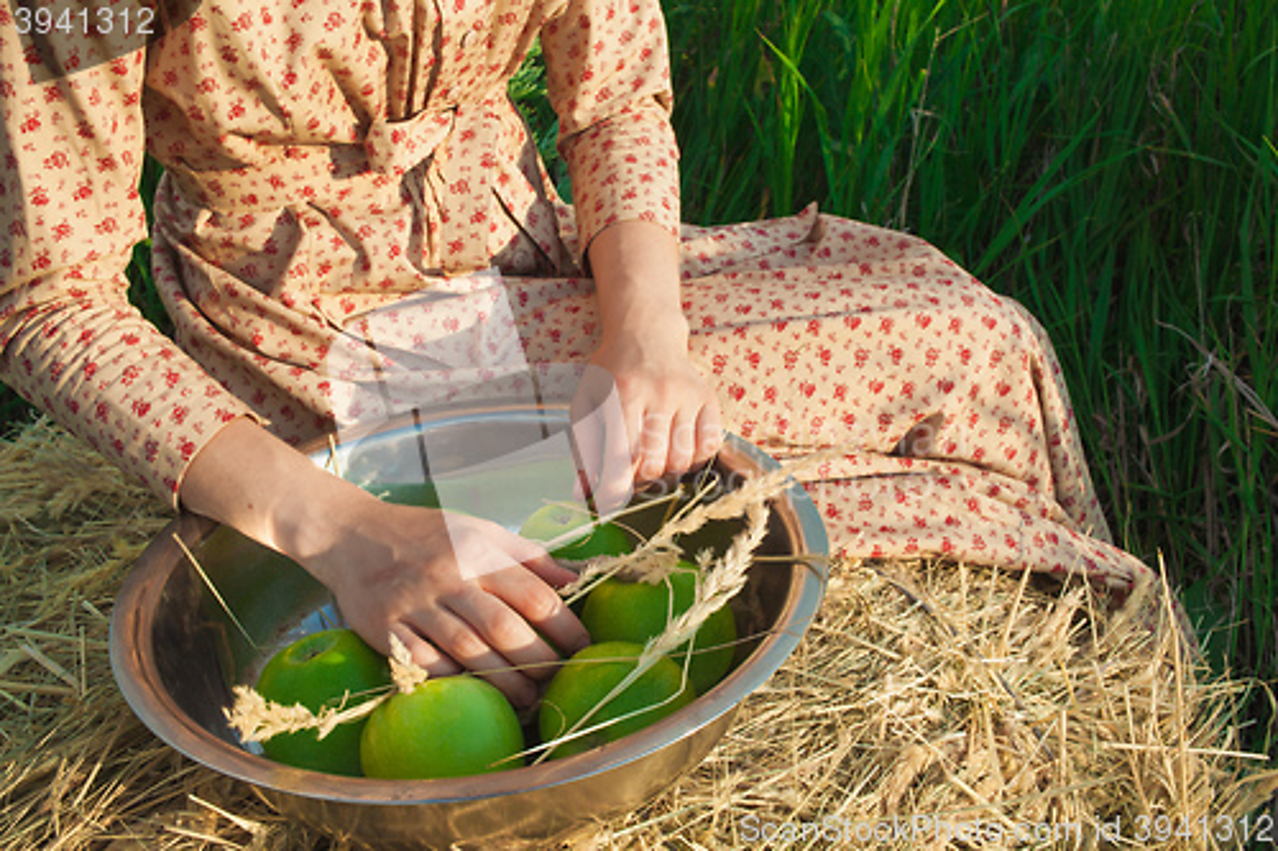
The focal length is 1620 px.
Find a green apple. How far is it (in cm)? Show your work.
Location: (443, 732)
Edges: (361, 742), (517, 721)
Size in the image = √((517 − 361)² + (742 − 721)²) = 157 px
Actual size ≈ 7.6 cm
Distance = focal length × actual size / size in the image = 1620 × 7.6 / 157 = 78.4 cm
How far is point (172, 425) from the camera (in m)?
0.901
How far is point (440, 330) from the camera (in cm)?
105.7
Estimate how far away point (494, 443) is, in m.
1.016
